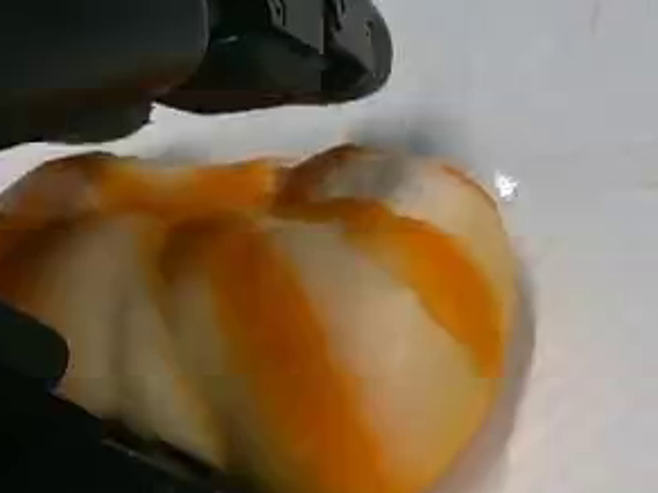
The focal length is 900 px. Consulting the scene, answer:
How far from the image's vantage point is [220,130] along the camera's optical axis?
0.722 ft

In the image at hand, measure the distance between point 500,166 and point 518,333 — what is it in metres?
0.041

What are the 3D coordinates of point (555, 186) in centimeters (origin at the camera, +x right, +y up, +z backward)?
(4.1, 1.1, -17.1)

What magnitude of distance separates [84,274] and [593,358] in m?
0.079

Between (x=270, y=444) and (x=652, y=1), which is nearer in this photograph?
(x=270, y=444)

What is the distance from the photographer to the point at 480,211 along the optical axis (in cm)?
14.7

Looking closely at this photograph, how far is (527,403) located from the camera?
5.58 inches

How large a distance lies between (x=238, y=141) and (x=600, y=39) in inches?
3.23

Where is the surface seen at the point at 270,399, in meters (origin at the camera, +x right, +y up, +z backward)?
(-0.008, -0.021, -0.122)

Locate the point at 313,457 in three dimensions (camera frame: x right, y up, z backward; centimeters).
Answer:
(-0.2, -3.0, -12.3)

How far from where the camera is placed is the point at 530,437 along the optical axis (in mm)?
137

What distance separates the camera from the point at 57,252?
0.413 feet

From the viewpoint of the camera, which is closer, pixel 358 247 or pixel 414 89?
pixel 358 247

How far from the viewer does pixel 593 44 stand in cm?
19.7

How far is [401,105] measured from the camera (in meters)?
0.203

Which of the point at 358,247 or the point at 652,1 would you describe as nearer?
the point at 358,247

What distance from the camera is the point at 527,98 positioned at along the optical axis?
191mm

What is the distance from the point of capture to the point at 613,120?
179 mm

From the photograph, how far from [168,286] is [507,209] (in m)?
0.073

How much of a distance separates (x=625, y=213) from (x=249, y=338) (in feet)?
0.248

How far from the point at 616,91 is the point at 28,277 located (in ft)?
0.397
